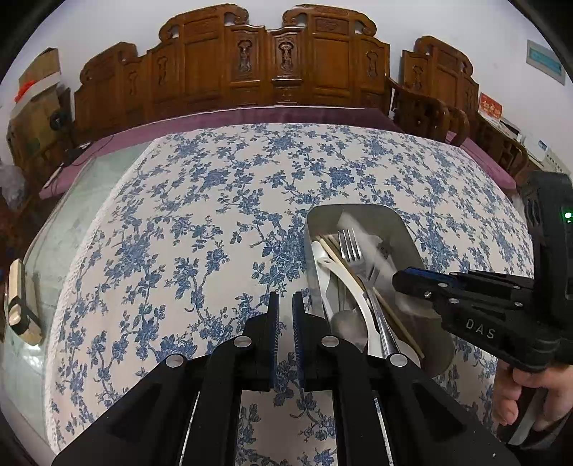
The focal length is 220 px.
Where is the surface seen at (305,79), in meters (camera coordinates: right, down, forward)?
(0.104, -0.877, 0.937)

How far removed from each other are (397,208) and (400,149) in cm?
26.6

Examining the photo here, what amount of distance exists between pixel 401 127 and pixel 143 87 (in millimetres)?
1465

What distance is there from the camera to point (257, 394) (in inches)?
6.80

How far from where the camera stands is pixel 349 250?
0.269 meters

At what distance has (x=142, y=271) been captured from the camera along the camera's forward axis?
0.253 metres

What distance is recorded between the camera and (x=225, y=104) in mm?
991

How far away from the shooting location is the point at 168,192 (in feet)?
1.169

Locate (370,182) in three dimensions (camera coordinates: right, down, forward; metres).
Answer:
(0.157, -0.114, 0.379)

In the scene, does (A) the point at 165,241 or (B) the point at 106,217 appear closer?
(A) the point at 165,241

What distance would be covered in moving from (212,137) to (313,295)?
0.476 metres

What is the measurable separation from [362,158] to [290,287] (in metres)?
0.342

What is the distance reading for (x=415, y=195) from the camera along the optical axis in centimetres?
36.5

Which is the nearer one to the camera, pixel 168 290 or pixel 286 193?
pixel 168 290

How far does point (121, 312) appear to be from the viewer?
213 millimetres

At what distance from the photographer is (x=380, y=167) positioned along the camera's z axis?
1.372ft

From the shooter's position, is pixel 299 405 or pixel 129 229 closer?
pixel 299 405

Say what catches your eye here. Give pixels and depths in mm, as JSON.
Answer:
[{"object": "floral worktop", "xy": [179, 233], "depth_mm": 295}]
